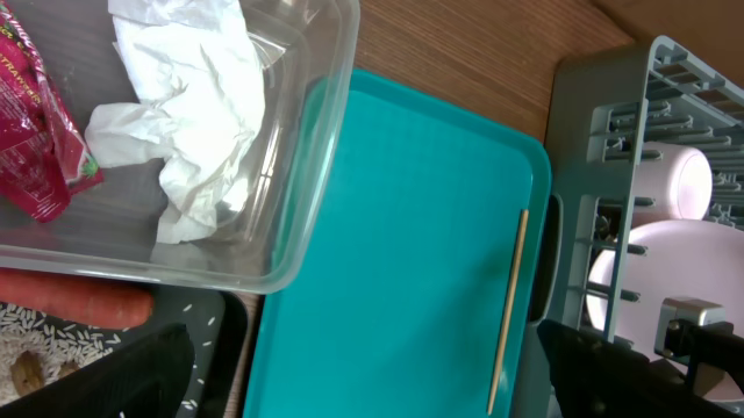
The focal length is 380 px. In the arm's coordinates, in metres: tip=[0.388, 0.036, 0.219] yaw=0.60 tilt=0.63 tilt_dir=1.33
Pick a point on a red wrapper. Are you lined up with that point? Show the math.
Red wrapper: at (50, 170)
Spot straight below the gripper: (234, 238)
Offset right in the picture ~ -0.104 m
Offset up in the picture ~ 0.048 m
Picture right, in the arm's axes = (cos(yaw), sin(yaw)) = (cos(0.60), sin(0.60)) = (0.825, 0.565)
Picture up, in the arm's axes = (-sin(yaw), cos(yaw)) = (-0.565, 0.825)
Move = offset right * picture right + offset up * picture up = -0.104 * (0.825, 0.565) + 0.048 * (-0.565, 0.825) = (-0.113, -0.019) m
Goal = tip + move = (0.388, 0.036) + (-0.113, -0.019) = (0.275, 0.017) m
Length of the move = sqrt((-0.113)**2 + (-0.019)**2) = 0.115 m
Lined up (within 0.02 m)? 0.115 >= 0.02, so no
